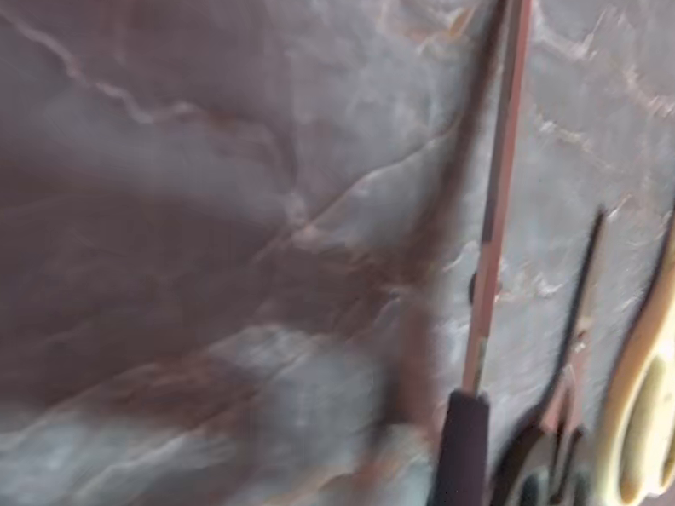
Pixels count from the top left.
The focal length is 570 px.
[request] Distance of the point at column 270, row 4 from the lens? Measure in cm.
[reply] 9.2
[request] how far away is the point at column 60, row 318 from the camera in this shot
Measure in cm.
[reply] 8.2
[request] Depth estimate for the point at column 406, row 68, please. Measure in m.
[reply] 0.110
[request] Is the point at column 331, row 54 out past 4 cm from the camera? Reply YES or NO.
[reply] YES
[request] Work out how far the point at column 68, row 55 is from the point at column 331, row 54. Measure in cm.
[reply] 3.9
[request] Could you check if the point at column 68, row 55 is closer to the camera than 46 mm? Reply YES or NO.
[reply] NO
